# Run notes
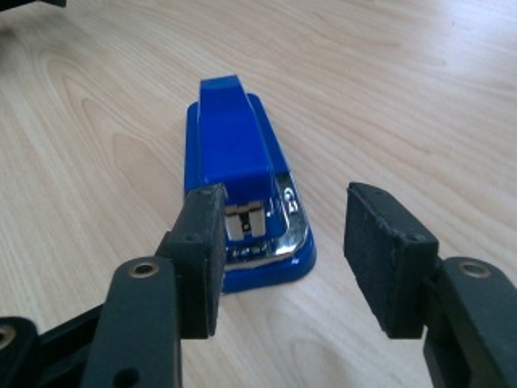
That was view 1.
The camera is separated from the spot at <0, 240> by 0.18 m.
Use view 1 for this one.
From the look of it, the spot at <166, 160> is 0.21 m from the camera.
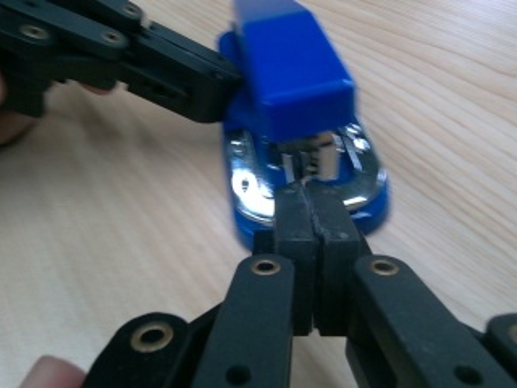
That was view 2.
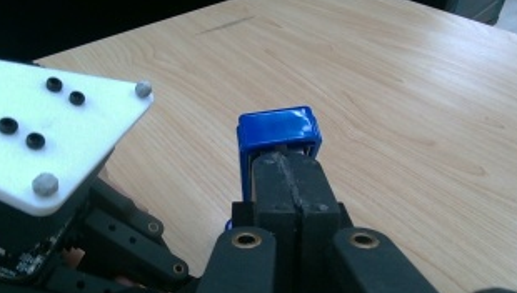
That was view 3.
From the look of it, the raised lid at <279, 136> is 0.12 m from the camera.
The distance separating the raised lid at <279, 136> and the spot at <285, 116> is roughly 0.01 m.
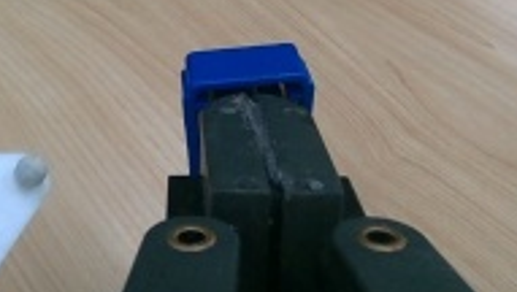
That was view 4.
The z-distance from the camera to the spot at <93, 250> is 0.24 m.
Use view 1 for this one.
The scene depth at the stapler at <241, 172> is 0.11 m.
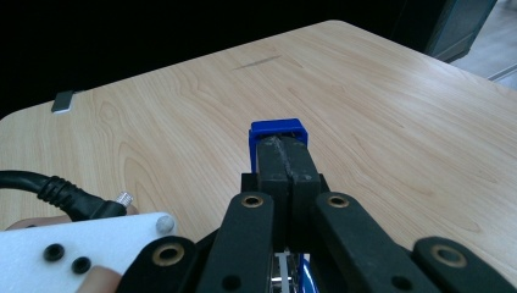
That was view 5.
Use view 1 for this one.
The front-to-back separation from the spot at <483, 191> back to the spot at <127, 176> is 0.03 m.
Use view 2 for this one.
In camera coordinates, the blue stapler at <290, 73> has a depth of 0.10 m.
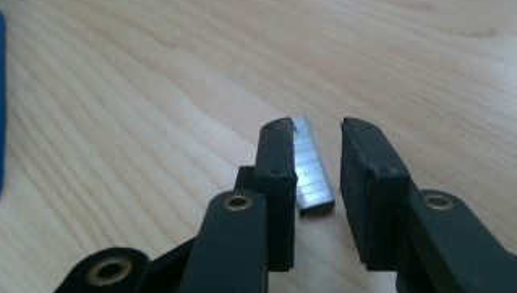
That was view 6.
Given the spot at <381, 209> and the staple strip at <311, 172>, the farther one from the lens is the staple strip at <311, 172>.
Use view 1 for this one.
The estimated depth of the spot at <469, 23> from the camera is 0.30 m.
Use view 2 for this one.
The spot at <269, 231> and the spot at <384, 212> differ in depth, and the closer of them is the spot at <269, 231>.
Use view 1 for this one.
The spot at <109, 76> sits 0.29 m from the camera.
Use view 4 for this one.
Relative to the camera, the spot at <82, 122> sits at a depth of 0.29 m.
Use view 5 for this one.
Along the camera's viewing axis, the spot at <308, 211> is 0.08 m out.
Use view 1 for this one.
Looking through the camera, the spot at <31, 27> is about 0.37 m away.
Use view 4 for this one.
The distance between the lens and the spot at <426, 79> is 0.32 m.
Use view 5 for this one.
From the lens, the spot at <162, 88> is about 0.38 m away.
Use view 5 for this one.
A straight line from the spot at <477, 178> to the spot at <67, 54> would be 0.65 m long.
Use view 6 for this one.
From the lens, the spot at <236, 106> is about 0.15 m away.
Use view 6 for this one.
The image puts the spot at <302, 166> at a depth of 0.11 m.
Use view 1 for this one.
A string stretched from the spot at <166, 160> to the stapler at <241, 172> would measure 0.11 m.
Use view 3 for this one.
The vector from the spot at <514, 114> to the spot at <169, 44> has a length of 0.37 m.
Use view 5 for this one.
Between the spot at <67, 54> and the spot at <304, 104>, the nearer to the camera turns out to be the spot at <304, 104>.
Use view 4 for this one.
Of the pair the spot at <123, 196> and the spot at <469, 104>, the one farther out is the spot at <469, 104>.
